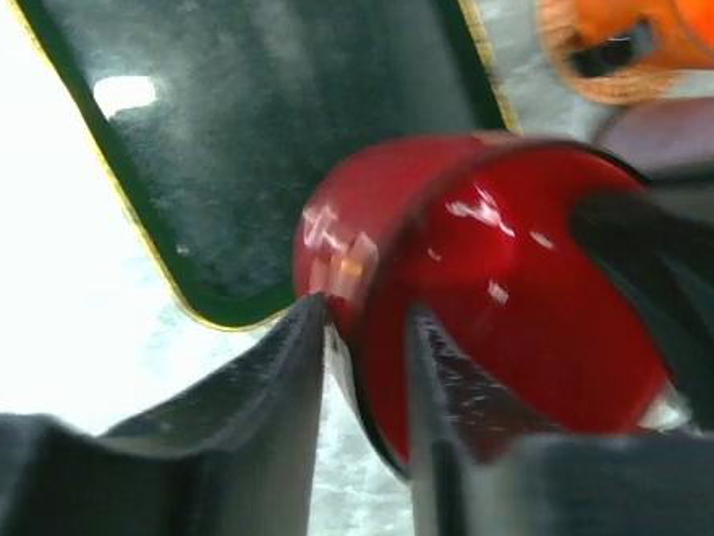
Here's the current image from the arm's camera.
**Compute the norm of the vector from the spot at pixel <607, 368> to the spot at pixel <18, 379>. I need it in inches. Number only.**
10.4

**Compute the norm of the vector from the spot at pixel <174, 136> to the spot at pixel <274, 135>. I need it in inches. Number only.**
1.8

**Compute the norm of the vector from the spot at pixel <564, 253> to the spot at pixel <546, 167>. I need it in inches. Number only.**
1.2

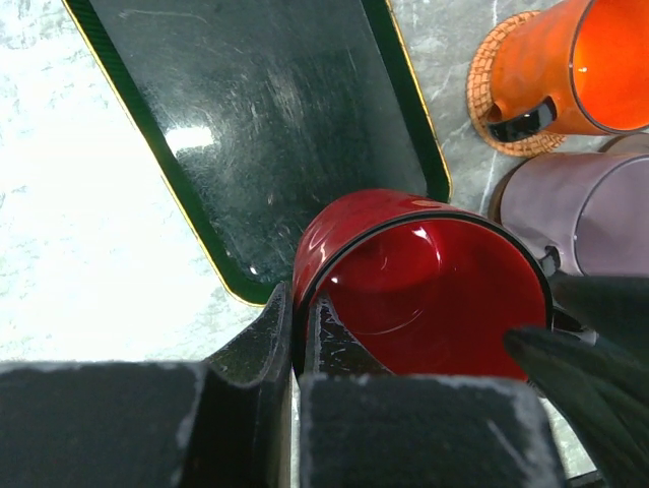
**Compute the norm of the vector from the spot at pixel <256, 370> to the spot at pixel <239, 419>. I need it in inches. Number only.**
0.8

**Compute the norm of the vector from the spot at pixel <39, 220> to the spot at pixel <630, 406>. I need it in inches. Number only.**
12.8

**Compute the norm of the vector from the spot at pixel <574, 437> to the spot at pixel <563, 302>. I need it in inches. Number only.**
14.8

